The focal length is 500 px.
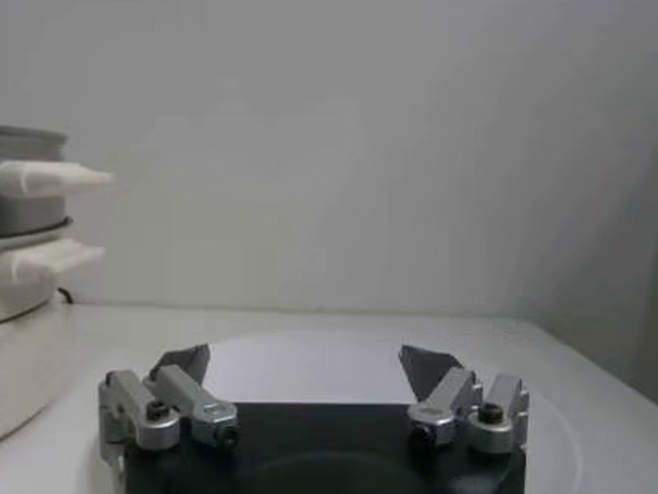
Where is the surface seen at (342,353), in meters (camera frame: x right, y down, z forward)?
(0.013, 0.112, 0.534)

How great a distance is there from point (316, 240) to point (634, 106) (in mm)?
455

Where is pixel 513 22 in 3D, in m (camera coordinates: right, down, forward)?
(0.234, -0.288, 0.659)

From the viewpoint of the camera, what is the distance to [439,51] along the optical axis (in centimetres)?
65.9

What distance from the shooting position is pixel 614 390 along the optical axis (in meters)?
0.51

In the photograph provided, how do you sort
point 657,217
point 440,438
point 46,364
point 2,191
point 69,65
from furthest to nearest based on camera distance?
point 657,217
point 69,65
point 46,364
point 2,191
point 440,438

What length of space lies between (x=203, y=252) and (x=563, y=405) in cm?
46.0

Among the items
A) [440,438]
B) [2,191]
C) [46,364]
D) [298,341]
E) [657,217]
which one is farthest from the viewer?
[657,217]

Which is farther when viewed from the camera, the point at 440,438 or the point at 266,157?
the point at 266,157

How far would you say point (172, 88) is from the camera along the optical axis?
0.64m

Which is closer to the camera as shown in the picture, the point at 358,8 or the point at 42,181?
the point at 42,181

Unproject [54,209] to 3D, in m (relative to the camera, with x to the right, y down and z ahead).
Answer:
(-0.219, -0.030, 0.379)

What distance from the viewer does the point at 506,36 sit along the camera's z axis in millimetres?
662

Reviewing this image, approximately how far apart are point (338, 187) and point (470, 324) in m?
0.25

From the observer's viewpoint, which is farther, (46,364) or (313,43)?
(313,43)

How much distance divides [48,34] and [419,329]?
24.37 inches

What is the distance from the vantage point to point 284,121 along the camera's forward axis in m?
0.66

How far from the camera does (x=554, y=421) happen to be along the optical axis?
1.262 ft

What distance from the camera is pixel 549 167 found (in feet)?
2.30

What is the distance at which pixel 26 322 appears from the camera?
1.157 feet

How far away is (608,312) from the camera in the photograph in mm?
747

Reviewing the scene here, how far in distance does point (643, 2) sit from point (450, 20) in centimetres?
24.6

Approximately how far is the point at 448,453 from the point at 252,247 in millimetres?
563
